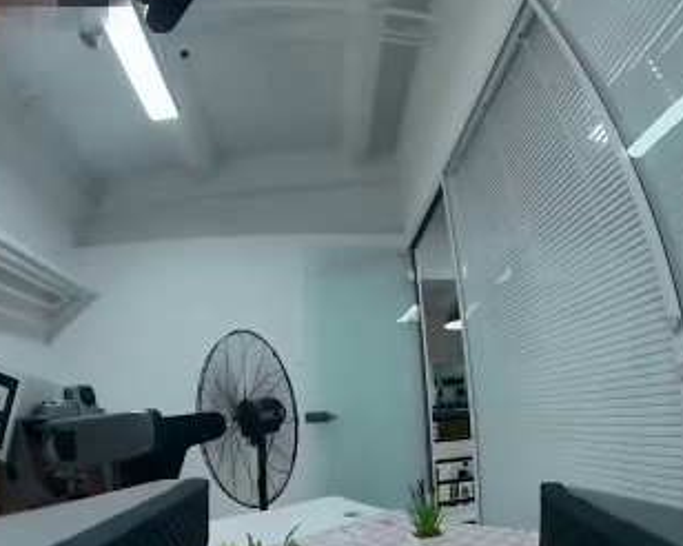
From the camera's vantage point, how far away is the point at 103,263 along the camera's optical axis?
2686 millimetres

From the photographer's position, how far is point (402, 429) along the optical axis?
86.80 inches

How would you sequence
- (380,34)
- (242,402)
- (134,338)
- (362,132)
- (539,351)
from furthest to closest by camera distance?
(362,132) > (134,338) > (380,34) > (242,402) > (539,351)

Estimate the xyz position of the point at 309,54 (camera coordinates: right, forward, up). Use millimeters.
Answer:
(-251, 2312, 1620)

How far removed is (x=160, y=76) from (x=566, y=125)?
79.35 inches

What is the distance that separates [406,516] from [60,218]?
11.496 feet

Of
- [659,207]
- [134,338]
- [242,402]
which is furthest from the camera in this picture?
[134,338]

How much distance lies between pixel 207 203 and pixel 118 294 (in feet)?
3.591

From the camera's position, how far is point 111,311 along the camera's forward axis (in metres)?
2.507

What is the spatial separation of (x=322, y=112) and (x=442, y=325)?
205.7 cm

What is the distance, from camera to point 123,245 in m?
2.759

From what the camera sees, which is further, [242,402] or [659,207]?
[242,402]

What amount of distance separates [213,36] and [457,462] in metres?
3.654

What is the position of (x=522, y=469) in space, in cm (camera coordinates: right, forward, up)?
(67.1, 100.8, -71.7)

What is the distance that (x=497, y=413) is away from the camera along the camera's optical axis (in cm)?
124.1

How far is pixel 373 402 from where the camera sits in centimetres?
227.1

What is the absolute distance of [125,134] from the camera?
2640 millimetres

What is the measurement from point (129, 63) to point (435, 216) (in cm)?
209.7

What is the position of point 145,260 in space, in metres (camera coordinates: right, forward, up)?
(-1.680, 2.695, 0.137)

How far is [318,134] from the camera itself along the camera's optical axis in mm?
3044

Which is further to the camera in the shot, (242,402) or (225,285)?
(225,285)

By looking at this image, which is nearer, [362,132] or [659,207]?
[659,207]

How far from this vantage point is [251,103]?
8.707 ft
